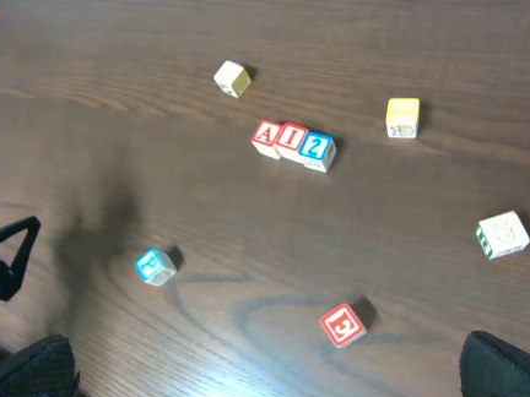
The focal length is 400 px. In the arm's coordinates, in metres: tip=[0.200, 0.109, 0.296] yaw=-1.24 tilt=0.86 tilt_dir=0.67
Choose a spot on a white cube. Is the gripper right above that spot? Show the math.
White cube: at (503, 238)
Going straight down, the gripper lands at: (381, 370)
Offset right in the image ≈ 0.115 m
Offset up in the image ≈ 0.106 m
Image right, in the arm's axes = (cos(yaw), sin(yaw)) = (cos(-1.24), sin(-1.24)) = (0.325, -0.946)
Image up, in the arm's axes = (-sin(yaw), cos(yaw)) = (0.946, 0.325)
Move = offset right × image right + offset up × image up = 0.115 × (0.325, -0.946) + 0.106 × (0.946, 0.325) = (0.138, -0.074) m
Goal = tip + move = (0.200, 0.109) + (0.138, -0.074) = (0.338, 0.035) m
Distance to move = √(0.138² + (-0.074)²) = 0.157 m
Lined up (within 0.02 m)? 0.157 ≥ 0.02, so no
